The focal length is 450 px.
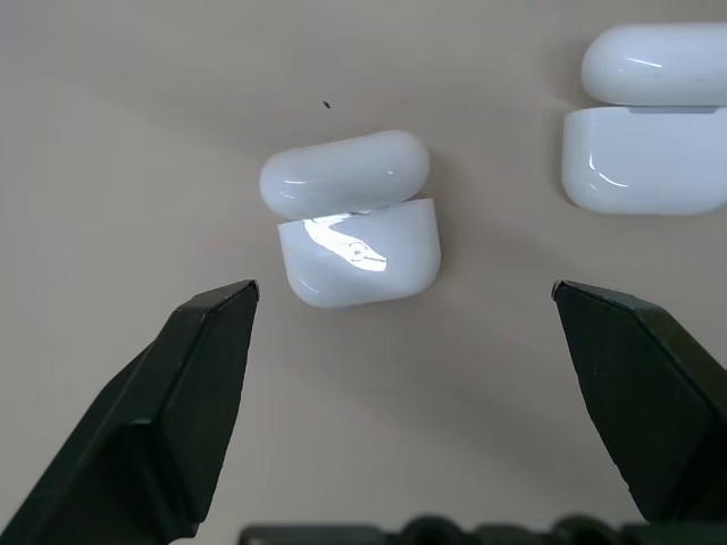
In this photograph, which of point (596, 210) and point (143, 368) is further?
point (596, 210)

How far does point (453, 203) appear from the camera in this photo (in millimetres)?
142

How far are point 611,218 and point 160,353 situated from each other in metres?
0.132

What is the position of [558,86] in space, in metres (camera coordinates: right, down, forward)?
(0.060, -0.058, 0.137)

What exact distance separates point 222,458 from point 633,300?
3.11 inches

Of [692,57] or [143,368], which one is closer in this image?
[143,368]

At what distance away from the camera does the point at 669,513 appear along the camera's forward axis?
66 mm

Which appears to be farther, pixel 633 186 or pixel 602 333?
pixel 633 186

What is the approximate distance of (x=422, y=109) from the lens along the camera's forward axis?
0.466 feet

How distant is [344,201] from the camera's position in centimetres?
12.8

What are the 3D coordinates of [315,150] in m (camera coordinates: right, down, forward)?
(-0.014, -0.035, 0.128)

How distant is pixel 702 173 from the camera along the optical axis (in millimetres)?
121

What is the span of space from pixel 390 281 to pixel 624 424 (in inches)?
2.86

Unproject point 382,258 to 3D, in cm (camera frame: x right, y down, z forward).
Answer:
(0.5, -0.5, 13.3)

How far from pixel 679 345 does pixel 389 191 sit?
8.0 centimetres

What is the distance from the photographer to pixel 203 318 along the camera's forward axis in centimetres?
7.4

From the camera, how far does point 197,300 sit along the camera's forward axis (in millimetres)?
82

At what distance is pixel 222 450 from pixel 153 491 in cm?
1.6

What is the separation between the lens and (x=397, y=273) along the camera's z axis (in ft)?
0.437

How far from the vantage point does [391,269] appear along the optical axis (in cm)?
13.3

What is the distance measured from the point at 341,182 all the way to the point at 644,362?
0.084 metres
